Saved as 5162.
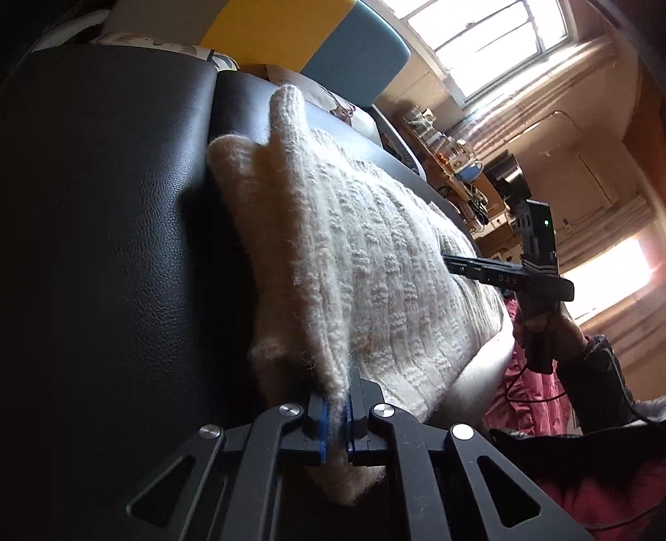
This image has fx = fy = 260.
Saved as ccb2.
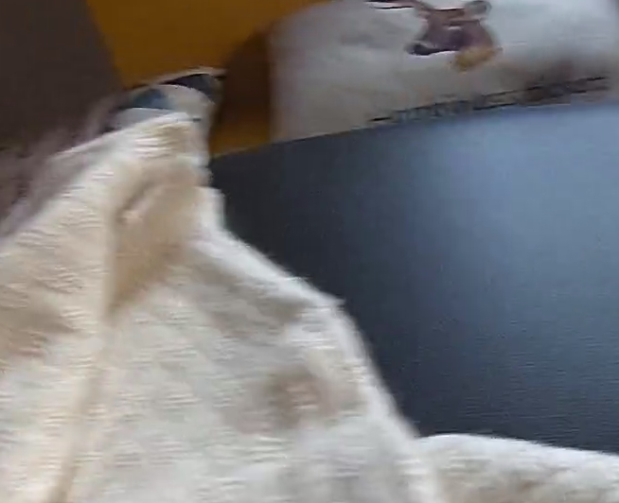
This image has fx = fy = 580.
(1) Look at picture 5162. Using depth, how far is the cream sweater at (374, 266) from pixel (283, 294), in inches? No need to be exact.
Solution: 3
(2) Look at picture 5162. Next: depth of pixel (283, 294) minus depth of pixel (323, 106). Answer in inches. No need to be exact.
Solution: -21
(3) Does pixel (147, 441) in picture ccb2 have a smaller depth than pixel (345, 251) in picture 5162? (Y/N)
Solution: N
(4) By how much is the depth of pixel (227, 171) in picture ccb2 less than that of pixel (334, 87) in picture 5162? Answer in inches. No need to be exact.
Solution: 14
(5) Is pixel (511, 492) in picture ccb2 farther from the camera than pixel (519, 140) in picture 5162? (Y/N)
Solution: N
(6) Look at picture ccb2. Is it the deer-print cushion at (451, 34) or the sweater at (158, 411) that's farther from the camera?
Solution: deer-print cushion
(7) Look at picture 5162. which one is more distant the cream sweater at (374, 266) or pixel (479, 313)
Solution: pixel (479, 313)
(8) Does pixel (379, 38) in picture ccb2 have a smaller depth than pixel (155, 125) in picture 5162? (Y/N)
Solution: N
